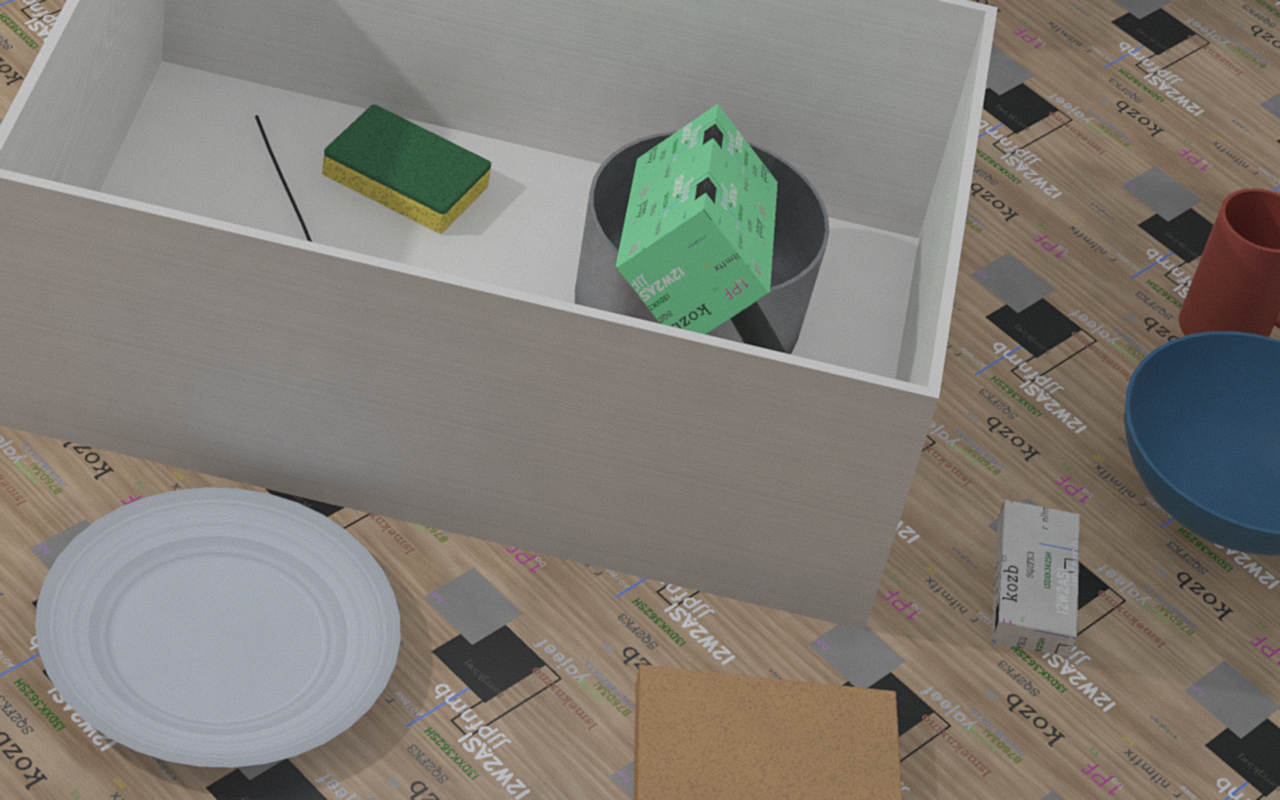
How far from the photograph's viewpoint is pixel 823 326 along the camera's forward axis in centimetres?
212.6

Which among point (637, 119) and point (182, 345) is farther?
point (637, 119)

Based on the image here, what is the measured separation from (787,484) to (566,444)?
142mm

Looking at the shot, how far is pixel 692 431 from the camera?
183.4 centimetres

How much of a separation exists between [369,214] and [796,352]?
326mm

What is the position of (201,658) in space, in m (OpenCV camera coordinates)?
(-0.272, 0.161, 1.829)

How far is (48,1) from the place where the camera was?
2253 mm

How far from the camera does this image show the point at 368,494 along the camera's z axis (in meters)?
1.927

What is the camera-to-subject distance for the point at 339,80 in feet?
7.226

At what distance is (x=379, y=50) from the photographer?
217.6cm

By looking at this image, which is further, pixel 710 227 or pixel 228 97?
pixel 228 97

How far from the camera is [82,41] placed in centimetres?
195.2

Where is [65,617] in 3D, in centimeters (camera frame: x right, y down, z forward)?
(-35.5, 13.5, 182.2)

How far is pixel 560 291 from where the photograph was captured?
2110 millimetres

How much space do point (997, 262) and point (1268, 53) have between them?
39.1 centimetres

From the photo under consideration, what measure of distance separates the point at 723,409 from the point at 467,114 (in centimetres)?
48.0
